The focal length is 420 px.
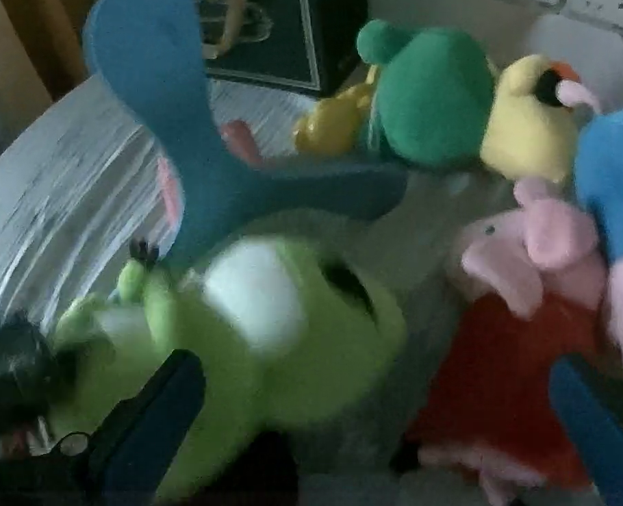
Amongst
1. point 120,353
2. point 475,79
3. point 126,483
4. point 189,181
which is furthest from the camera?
point 475,79

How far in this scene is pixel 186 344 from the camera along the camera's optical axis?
6.07 inches

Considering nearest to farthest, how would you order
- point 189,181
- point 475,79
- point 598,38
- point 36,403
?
point 36,403, point 189,181, point 475,79, point 598,38

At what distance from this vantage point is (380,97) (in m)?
0.315

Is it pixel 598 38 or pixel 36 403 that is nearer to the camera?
pixel 36 403

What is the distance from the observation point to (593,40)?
1.089ft

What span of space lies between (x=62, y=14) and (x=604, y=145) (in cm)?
71.2

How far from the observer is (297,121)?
41.3cm

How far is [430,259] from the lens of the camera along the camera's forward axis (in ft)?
1.006

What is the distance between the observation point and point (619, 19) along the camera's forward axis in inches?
11.64

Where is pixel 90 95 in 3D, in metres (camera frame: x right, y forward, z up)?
(-0.330, 0.525, 0.219)

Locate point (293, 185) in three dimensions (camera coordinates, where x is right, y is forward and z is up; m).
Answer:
(-0.012, 0.265, 0.042)

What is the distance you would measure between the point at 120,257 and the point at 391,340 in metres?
0.266

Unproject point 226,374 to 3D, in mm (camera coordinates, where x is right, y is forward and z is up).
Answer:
(-34, 157, -47)

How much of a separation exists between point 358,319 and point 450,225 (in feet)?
0.547

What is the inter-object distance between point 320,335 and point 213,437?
6.3 cm

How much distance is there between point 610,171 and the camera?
18.6cm

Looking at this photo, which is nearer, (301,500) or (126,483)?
(126,483)

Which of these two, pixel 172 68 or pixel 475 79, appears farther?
pixel 475 79

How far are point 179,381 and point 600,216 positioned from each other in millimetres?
223

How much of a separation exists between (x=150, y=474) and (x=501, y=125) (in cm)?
28.2

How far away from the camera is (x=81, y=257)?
1.199 ft

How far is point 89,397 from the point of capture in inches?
5.20
